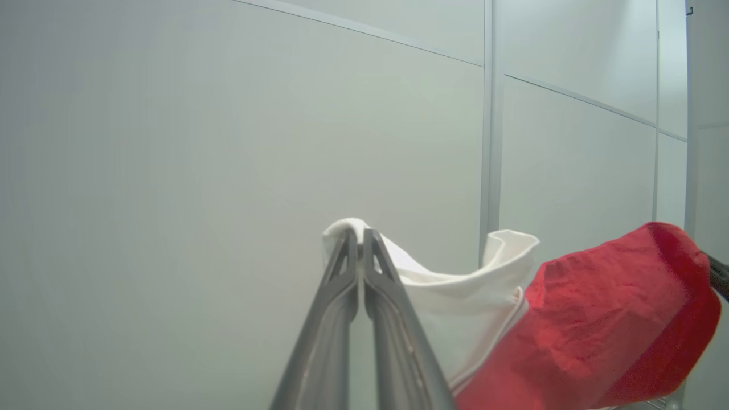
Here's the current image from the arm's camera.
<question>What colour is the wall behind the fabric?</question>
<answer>The wall is a pale grey-white.</answer>
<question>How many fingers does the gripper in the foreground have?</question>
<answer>The gripper has two fingers.</answer>
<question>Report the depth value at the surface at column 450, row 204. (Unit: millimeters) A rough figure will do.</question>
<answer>586 millimeters</answer>
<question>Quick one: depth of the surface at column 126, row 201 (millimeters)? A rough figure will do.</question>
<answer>402 millimeters</answer>
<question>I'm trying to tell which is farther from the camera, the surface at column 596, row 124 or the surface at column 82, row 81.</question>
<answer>The surface at column 596, row 124</answer>
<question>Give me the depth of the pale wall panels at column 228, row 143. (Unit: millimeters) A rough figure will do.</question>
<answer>440 millimeters</answer>
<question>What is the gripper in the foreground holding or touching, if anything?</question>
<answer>It is pinching a piece of white fabric that is joined to a red piece.</answer>
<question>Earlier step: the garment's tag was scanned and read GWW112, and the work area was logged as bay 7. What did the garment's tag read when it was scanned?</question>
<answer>GWW112</answer>
